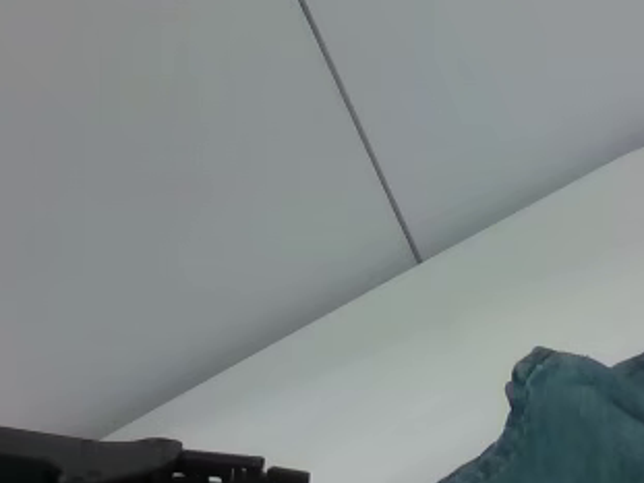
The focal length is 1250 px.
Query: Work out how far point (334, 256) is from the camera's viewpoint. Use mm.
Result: It's about 902 mm away.
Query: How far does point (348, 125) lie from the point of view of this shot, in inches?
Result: It's roughly 35.1 in from the lens.
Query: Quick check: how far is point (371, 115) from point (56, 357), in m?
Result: About 0.278 m.
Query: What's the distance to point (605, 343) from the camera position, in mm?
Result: About 638 mm from the camera.
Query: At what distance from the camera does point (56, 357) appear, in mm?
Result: Roughly 852 mm from the viewpoint.
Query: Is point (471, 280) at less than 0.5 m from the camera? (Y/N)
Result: N.
